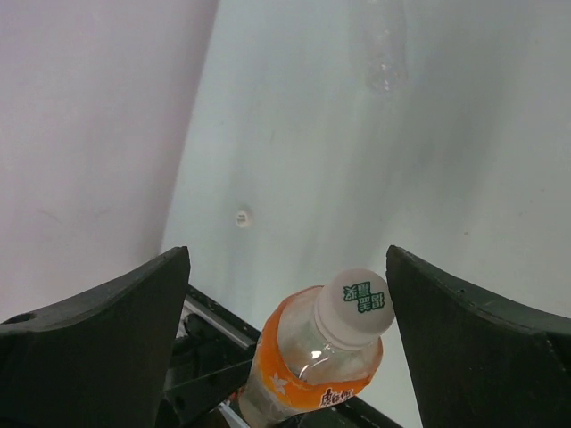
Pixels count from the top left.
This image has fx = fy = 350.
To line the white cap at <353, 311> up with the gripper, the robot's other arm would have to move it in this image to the left.
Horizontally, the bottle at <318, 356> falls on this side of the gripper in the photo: right
